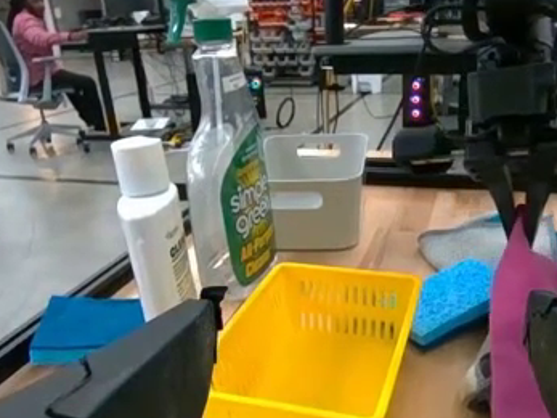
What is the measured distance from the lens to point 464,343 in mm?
377

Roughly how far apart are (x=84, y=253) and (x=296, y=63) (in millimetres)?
3549

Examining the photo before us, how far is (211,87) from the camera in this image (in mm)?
433

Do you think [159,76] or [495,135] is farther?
[159,76]

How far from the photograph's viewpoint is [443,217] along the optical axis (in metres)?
0.604

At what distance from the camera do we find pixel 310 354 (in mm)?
382

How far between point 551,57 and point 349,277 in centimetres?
21.0

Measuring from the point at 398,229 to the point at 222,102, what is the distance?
0.862ft

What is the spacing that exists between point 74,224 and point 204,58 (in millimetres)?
2781

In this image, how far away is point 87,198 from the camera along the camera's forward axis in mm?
3366

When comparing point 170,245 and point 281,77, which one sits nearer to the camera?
point 170,245

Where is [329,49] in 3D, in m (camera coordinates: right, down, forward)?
(0.122, -0.370, 1.210)

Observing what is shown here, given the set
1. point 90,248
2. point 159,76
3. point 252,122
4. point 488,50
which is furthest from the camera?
point 159,76

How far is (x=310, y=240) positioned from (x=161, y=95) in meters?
4.404

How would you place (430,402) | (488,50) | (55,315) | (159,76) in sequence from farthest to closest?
(159,76)
(55,315)
(488,50)
(430,402)

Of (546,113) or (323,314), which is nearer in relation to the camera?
(546,113)

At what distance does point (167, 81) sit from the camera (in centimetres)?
468.8

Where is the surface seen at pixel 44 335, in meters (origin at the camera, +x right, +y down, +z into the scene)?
(-0.171, 0.093, 0.395)

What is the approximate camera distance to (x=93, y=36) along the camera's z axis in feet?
12.566

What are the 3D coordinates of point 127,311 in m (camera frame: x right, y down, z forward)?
(-0.118, 0.081, 0.423)

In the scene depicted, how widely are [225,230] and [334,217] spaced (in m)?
0.131

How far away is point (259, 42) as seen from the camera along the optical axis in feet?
18.064

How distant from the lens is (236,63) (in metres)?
0.440
